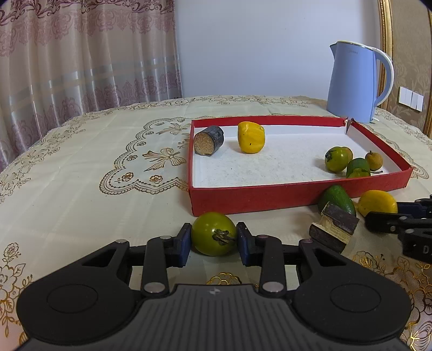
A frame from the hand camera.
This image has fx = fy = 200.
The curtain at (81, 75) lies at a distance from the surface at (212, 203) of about 90.2 cm.
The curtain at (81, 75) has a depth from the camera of 66.5 cm.
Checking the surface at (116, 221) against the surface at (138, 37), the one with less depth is the surface at (116, 221).
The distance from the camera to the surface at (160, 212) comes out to 19.3 cm.
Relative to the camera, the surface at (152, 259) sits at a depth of 7.8 cm.
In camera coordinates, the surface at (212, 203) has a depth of 17.8 cm.
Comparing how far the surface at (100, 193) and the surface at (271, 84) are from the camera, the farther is the surface at (271, 84).
